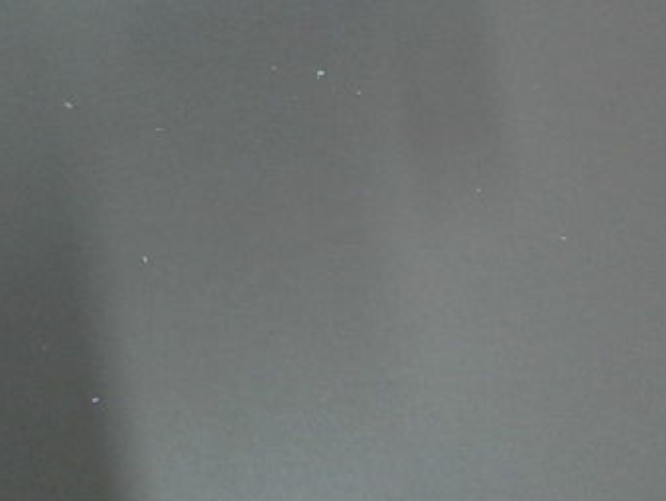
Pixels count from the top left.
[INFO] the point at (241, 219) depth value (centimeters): 36.9
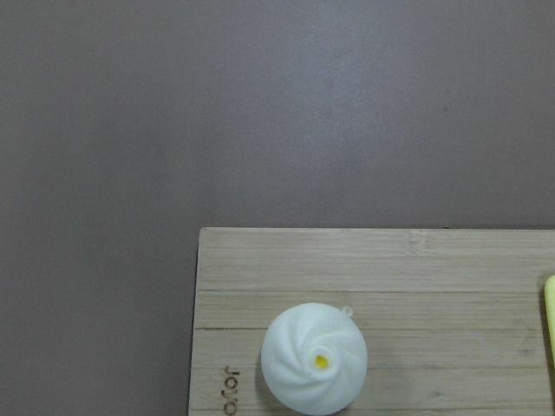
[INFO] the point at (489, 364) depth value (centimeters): 24.6
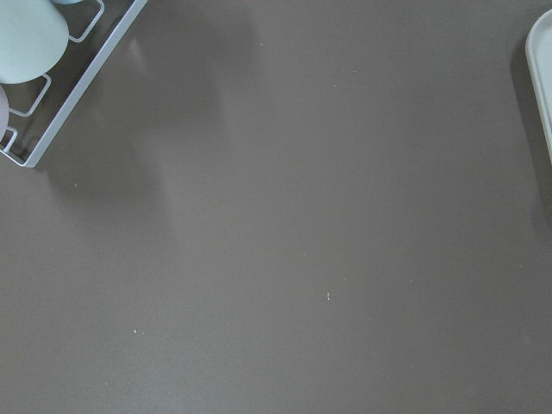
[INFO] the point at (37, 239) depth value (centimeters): 39.3
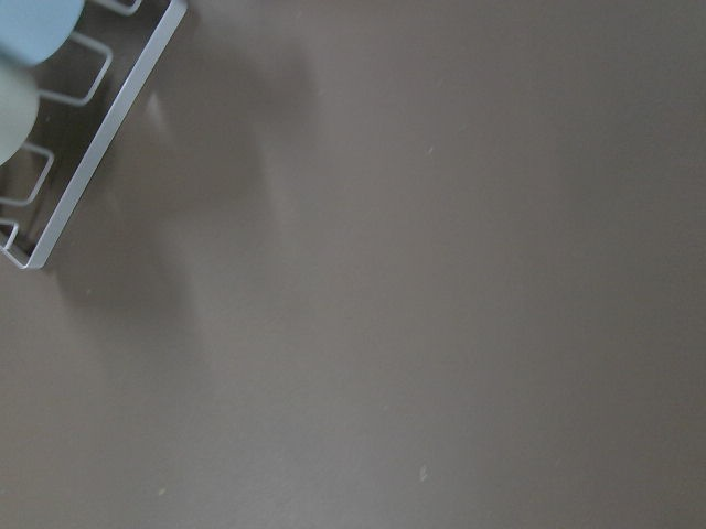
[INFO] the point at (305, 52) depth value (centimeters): 32.1
